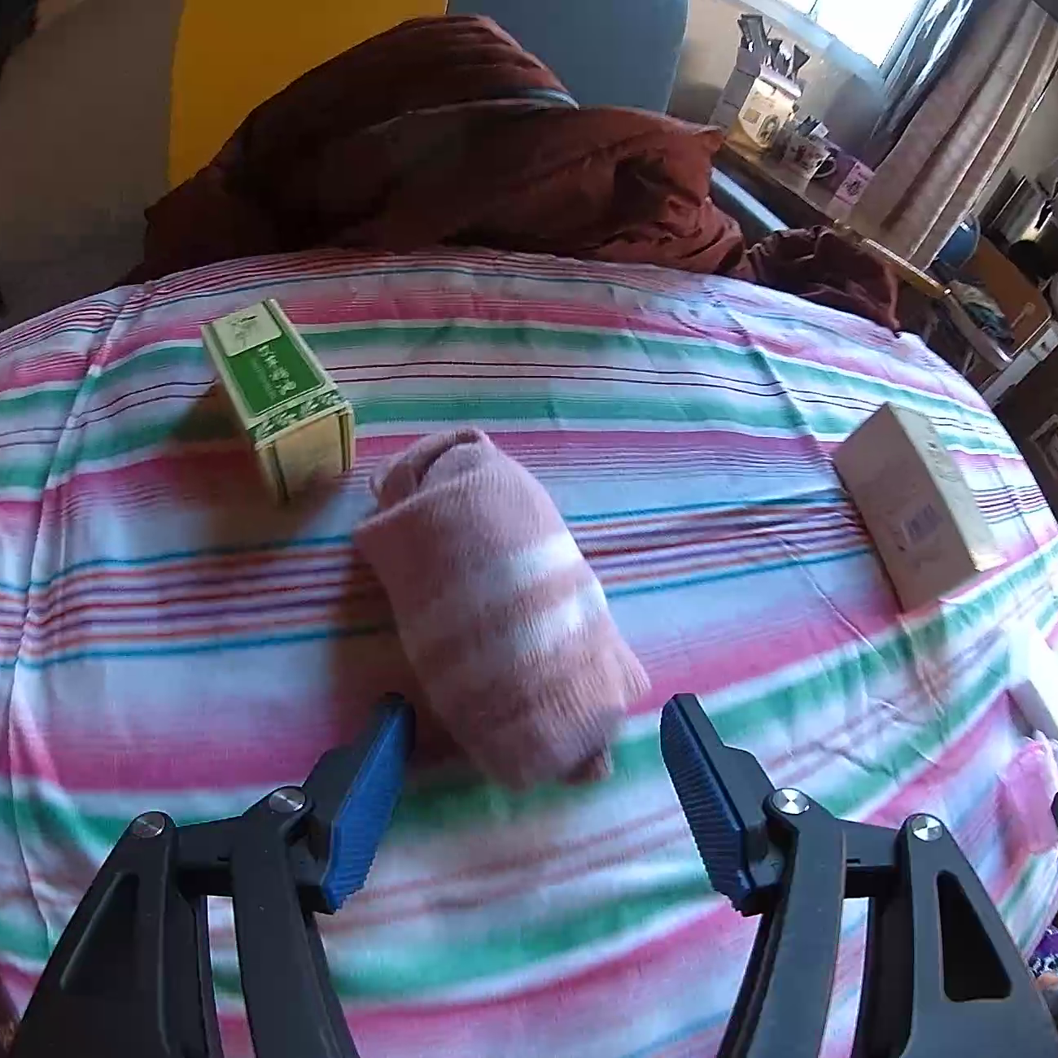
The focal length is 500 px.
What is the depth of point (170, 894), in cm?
4.8
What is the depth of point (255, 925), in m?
0.045
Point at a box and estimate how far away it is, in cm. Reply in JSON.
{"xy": [296, 417], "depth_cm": 12.3}
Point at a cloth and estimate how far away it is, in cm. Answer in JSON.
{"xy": [522, 662], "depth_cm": 10.4}
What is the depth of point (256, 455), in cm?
12.0
